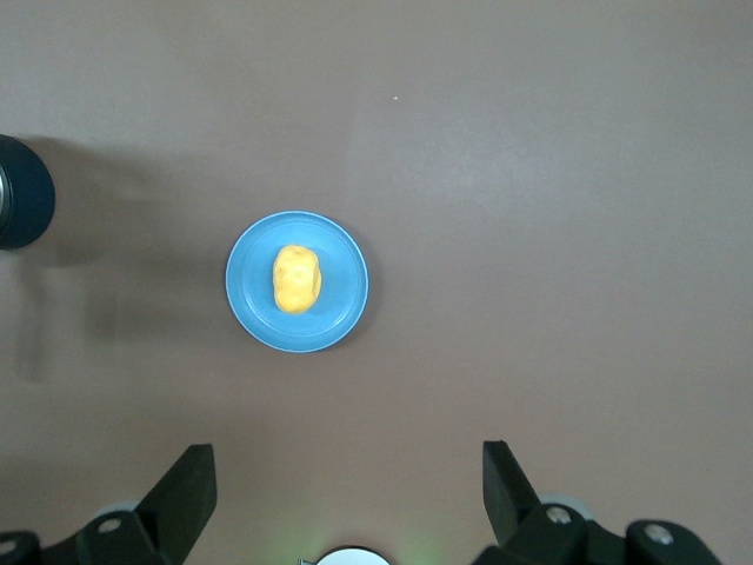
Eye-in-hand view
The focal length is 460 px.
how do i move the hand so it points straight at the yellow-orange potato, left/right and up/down It needs 9 centimetres to the left and 2 centimetres up.
